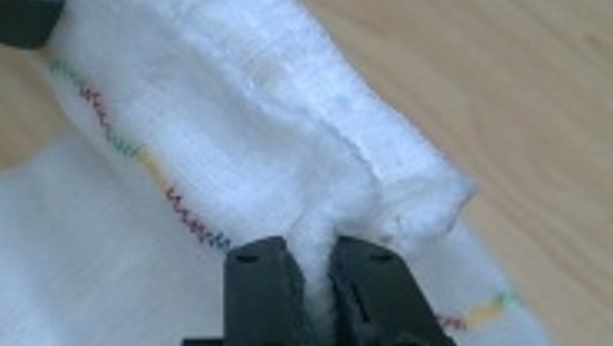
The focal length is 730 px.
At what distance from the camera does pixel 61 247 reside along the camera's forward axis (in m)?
0.190

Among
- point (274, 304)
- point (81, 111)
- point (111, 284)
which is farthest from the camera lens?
point (111, 284)

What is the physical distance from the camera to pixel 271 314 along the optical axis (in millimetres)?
79

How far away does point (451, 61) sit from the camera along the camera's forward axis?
0.259m

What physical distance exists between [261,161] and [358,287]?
0.030 m

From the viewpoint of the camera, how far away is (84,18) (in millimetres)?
128

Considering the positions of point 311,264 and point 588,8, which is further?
point 588,8

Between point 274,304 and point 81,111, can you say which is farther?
point 81,111

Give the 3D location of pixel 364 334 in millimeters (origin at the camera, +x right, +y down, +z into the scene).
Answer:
(6, 18, 78)

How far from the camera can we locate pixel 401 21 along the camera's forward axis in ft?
0.891

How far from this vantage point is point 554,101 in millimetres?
251

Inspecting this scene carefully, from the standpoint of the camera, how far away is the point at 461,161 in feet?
0.748

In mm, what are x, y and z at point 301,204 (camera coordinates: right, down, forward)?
(-1, 5, 104)

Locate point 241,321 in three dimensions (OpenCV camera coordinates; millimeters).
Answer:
(-7, 16, 78)

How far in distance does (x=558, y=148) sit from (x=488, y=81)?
0.112ft

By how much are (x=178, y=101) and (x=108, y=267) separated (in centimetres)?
8.0

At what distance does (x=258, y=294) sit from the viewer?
0.274 ft

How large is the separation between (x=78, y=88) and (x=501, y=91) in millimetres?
158

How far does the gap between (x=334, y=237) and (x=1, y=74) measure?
0.578 ft

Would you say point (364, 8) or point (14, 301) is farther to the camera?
point (364, 8)

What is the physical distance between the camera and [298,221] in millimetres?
101

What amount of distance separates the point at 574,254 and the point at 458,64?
0.268 ft

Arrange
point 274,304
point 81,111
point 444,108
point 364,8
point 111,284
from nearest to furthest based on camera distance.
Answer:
point 274,304, point 81,111, point 111,284, point 444,108, point 364,8
